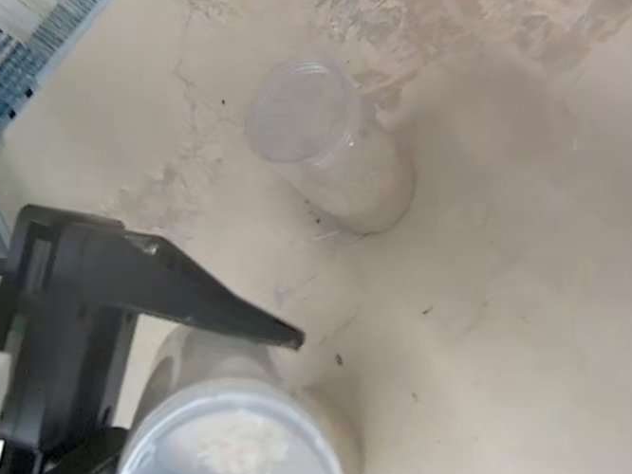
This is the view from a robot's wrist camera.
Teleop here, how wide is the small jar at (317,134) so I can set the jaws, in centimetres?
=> 5.8 cm
